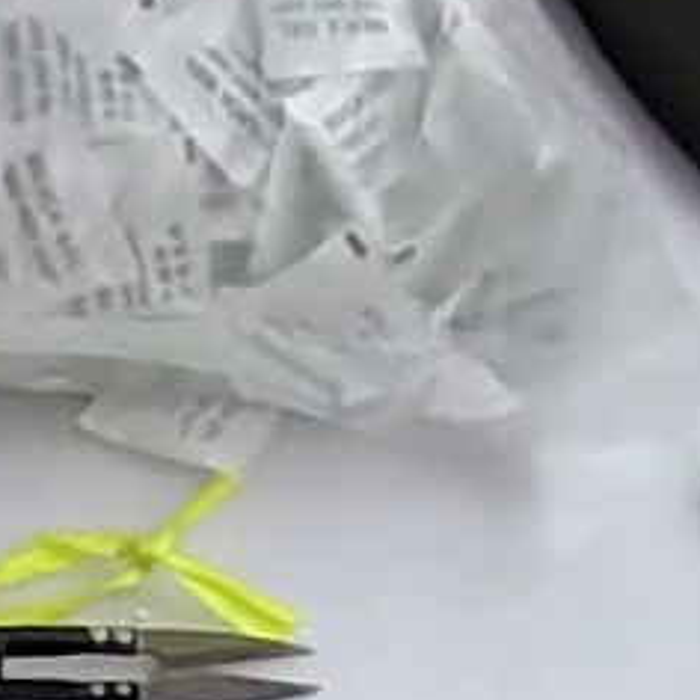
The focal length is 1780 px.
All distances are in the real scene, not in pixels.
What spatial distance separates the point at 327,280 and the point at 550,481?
71 mm

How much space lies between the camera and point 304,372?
40.6cm

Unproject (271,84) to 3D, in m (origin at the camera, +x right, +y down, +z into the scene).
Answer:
(-0.018, -0.061, 0.417)

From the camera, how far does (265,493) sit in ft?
1.331

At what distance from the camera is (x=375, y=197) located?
0.416m

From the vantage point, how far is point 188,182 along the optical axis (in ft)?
1.340

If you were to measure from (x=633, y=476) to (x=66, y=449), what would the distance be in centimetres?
13.5

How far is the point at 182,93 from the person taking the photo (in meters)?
0.410

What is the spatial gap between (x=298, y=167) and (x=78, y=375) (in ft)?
0.234

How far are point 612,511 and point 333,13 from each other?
0.444 feet

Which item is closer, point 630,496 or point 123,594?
point 123,594

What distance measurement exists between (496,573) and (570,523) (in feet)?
0.082

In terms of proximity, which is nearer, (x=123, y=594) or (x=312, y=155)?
(x=123, y=594)

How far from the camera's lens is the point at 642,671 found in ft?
1.252

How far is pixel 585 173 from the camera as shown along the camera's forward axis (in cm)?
42.7

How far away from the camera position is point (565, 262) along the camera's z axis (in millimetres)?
425

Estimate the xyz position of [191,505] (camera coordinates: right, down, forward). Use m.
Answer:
(-0.037, 0.036, 0.407)

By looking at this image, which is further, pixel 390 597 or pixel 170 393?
pixel 170 393

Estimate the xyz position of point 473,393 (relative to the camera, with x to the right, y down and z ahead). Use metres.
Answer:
(0.029, 0.010, 0.419)

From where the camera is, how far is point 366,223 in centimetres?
41.1

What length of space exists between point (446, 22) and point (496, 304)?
2.72 inches
